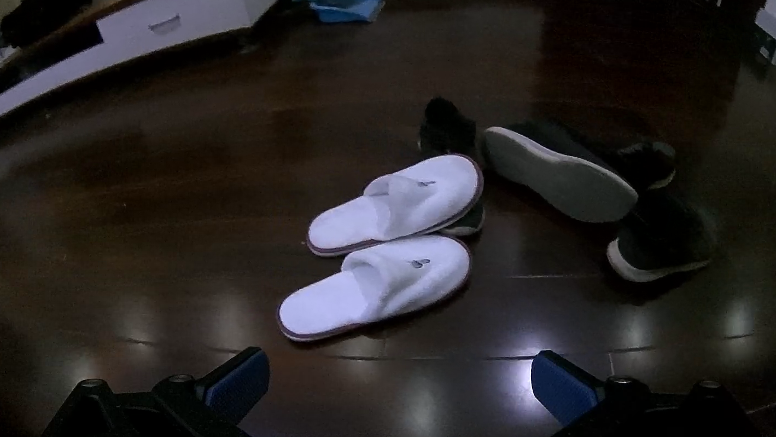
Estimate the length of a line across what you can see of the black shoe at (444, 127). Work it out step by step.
Actual size ~ 9.0 cm
Opposite edges: (421, 125), (475, 131)
Size in pixels = sqrt((475 - 421)**2 + (131 - 125)**2) = 54 px
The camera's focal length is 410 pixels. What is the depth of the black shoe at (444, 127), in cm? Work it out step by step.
Distance from the camera = focal length * actual size / size in pixels = 410 * 9.0 / 54 = 68.3 cm
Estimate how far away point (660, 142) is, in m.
0.727
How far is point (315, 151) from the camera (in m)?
0.753
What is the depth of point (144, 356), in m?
0.509
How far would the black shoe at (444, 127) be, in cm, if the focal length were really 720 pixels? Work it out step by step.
Distance from the camera = focal length * actual size / size in pixels = 720 * 9.0 / 54 = 120.0 cm
